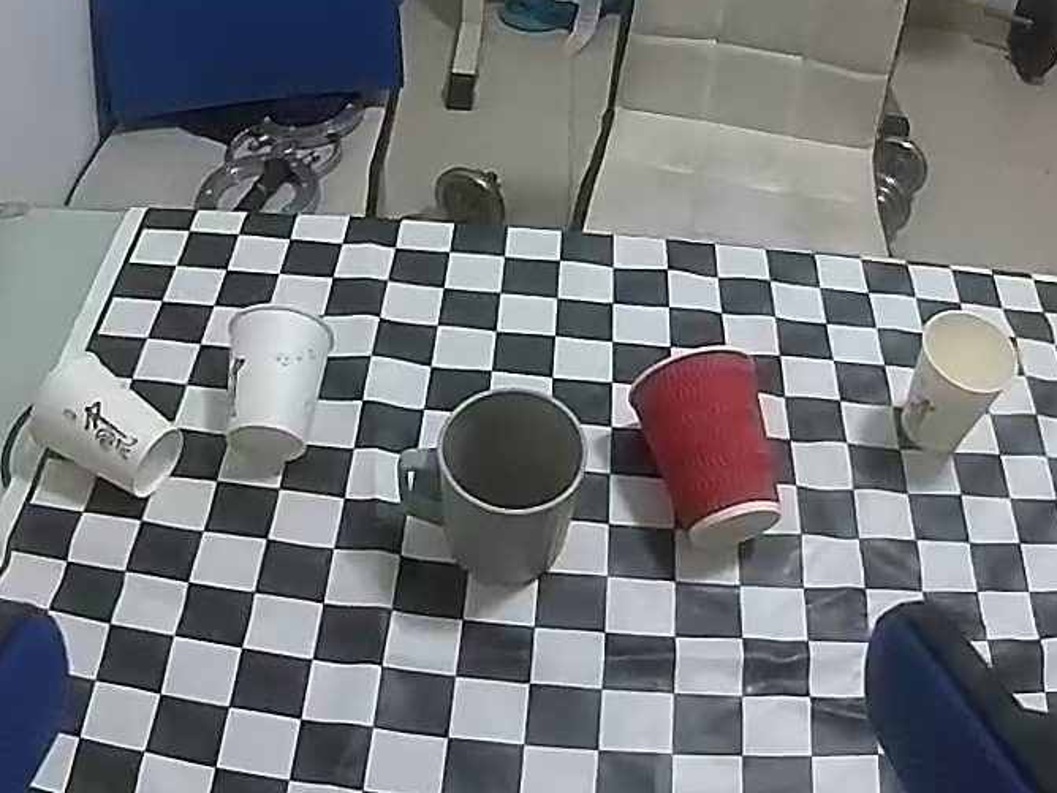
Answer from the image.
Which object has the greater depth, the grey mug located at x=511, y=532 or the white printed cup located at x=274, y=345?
The white printed cup, I'd say.
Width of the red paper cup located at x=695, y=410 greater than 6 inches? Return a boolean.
false
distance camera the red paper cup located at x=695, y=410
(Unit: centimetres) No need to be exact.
Roughly 58 centimetres from the viewpoint.
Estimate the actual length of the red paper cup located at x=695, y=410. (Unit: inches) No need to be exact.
Best guess, 5 inches.
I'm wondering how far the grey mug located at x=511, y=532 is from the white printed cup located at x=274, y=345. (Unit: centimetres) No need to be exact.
I'd say 20 centimetres.
